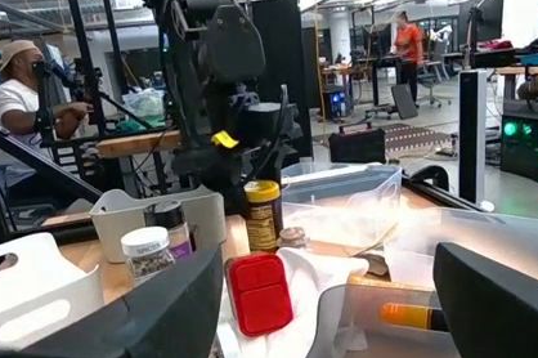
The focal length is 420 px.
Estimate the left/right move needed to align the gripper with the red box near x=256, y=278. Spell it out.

left four centimetres

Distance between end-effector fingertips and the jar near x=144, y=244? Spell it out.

thirty-three centimetres

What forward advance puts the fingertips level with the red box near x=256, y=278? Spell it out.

twenty-two centimetres

